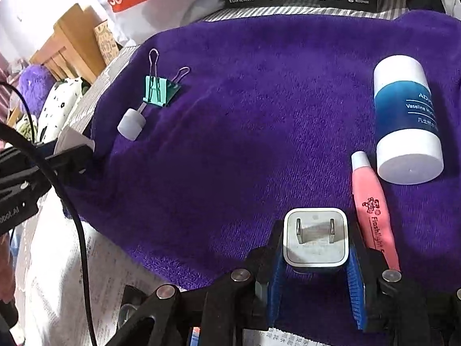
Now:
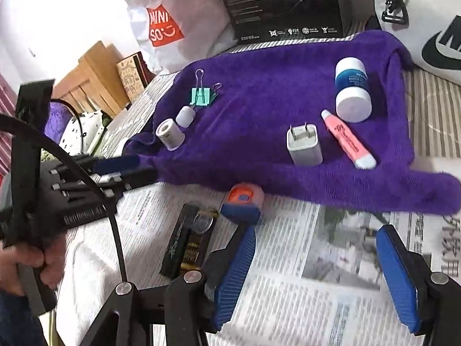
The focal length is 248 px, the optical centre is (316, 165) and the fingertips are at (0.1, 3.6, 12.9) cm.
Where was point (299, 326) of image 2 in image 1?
out of view
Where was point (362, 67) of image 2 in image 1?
[423, 76]
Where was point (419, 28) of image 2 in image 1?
out of view
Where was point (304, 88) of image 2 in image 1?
[317, 93]
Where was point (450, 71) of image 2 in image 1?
out of view
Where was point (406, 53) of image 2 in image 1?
out of view
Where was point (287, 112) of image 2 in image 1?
[286, 135]
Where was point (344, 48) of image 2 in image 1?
[386, 33]
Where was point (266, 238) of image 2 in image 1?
out of view
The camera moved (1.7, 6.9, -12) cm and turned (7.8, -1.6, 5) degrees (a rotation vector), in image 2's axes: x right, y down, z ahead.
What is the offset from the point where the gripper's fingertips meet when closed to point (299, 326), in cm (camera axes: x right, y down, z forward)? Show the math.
Match in image 1: out of view, so can't triangulate
Depth by eye ≈ 15.3 cm
Right of the camera ≈ -1.2 cm
Down from the camera ≈ 11.7 cm
From the fingertips = (right, down, depth) - fingertips = (-1.2, 11.7, 15.3) - (0.1, 3.6, 12.9) = (-1.3, 8.1, 2.4) cm
Would closing now pinch that exact spot? no
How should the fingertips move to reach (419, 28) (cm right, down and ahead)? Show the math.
Match in image 1: out of view, so can't triangulate
Depth by eye ≈ 24.0 cm
Right of the camera ≈ 12.1 cm
Down from the camera ≈ -16.1 cm
From the fingertips = (right, down, depth) - fingertips = (12.1, -16.1, 24.0) - (0.1, 3.6, 12.9) = (12.0, -19.7, 11.1) cm
Would closing now pinch that exact spot? no
